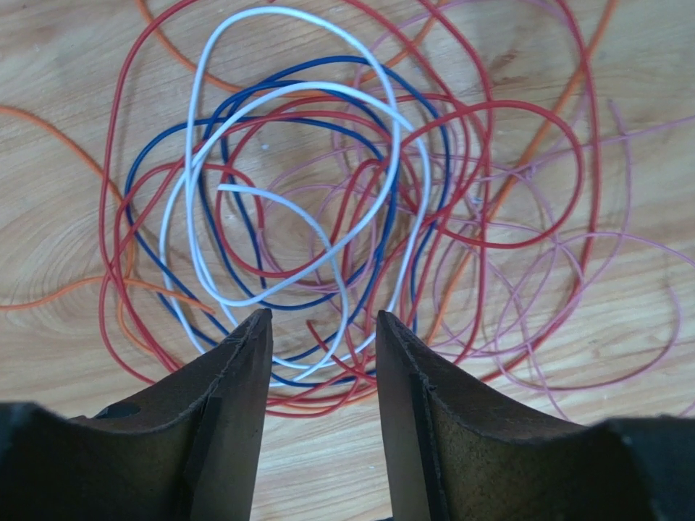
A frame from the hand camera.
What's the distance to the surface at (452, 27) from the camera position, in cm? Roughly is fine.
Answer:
16 cm
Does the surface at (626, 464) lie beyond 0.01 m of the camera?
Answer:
yep
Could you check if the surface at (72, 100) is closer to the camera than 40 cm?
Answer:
yep
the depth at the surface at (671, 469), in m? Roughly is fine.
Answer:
0.03 m
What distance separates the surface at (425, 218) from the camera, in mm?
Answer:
185 mm
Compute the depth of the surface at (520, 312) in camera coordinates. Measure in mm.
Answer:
204 mm
